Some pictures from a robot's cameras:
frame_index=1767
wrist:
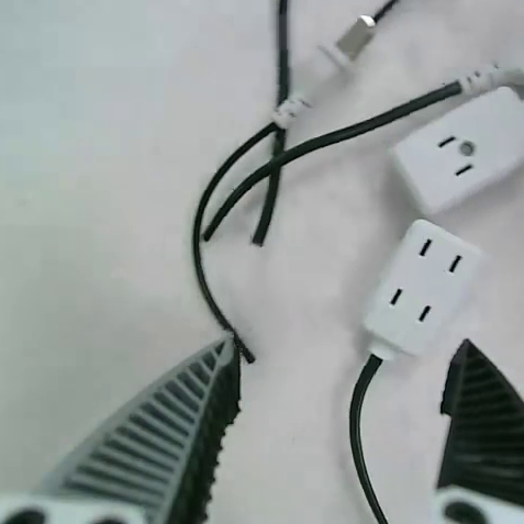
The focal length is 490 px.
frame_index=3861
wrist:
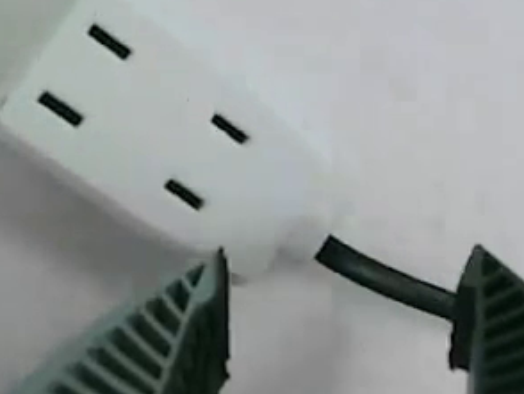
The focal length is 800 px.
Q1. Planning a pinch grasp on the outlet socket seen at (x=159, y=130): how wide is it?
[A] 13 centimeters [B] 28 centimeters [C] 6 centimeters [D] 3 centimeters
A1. D

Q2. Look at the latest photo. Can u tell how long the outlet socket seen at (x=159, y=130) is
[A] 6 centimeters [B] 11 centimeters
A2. A

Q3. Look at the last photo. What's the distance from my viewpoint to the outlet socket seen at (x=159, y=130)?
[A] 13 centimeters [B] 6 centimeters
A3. A

